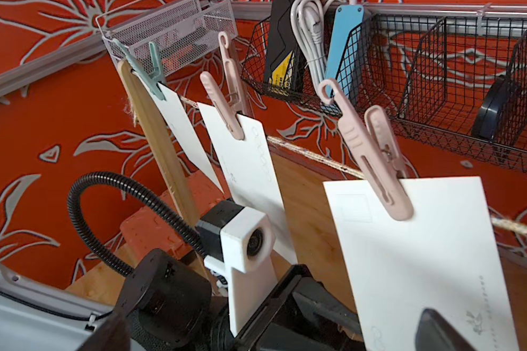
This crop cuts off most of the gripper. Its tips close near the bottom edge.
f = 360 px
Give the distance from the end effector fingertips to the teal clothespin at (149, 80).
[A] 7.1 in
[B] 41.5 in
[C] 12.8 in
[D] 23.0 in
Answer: [C] 12.8 in
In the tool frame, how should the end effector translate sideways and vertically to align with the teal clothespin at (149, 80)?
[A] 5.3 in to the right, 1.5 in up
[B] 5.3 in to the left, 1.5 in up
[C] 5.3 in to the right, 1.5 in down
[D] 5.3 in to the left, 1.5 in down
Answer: [D] 5.3 in to the left, 1.5 in down
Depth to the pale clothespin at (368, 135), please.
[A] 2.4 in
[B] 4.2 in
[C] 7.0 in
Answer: [C] 7.0 in
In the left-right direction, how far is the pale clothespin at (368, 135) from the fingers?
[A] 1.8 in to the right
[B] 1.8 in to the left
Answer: [A] 1.8 in to the right
